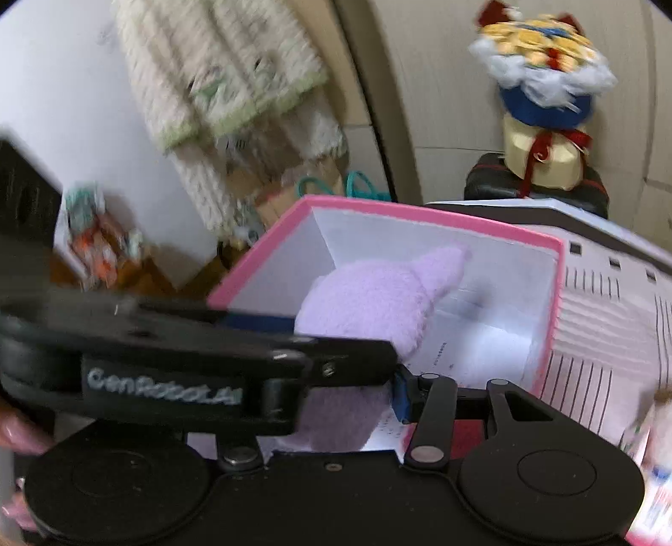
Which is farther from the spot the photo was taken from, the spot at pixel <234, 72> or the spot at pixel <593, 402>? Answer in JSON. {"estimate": "spot at pixel <234, 72>"}
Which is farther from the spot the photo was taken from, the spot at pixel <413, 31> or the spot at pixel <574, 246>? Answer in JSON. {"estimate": "spot at pixel <413, 31>"}
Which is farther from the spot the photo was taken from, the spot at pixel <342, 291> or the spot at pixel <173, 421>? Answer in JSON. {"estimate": "spot at pixel <342, 291>"}
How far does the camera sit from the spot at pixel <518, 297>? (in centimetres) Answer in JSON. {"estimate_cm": 20.3}
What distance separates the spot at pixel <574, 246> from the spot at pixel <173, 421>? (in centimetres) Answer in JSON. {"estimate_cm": 37.9}
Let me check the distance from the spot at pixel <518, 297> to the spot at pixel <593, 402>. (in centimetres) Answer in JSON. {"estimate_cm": 11.3}
